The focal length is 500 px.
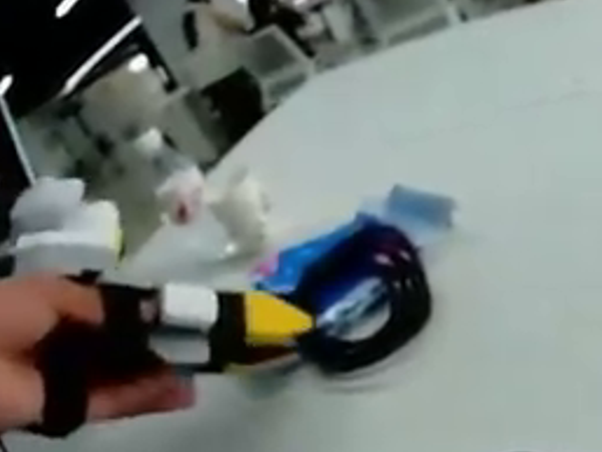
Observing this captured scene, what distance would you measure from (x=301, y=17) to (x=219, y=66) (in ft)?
2.085

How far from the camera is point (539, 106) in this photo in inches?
19.99

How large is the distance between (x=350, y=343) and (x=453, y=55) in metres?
0.714

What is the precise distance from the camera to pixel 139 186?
4.942 m

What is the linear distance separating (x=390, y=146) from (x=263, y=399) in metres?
0.383

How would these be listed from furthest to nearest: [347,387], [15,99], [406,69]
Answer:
[15,99] → [406,69] → [347,387]

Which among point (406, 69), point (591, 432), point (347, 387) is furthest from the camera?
point (406, 69)

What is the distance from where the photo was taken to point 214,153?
4.304 m

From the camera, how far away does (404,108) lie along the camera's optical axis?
0.722 m

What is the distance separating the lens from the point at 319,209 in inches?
22.34

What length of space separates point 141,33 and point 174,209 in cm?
511.1

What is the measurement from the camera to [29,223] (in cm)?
27.0

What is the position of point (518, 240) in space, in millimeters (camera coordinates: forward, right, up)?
(342, 160, -8)

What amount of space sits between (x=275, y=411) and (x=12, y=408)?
18.6cm

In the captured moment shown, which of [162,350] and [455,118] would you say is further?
[455,118]

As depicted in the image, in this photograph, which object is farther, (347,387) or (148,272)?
(148,272)

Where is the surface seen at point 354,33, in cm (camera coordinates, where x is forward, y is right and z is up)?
(364.9, 37.3, 150.5)

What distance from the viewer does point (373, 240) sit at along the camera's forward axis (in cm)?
38.1

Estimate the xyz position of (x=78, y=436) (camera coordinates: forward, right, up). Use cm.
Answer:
(45.5, -24.5, -21.1)

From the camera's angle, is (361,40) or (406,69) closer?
(406,69)

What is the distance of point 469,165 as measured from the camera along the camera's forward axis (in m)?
0.475

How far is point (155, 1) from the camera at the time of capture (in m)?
4.781

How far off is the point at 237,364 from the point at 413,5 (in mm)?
2718
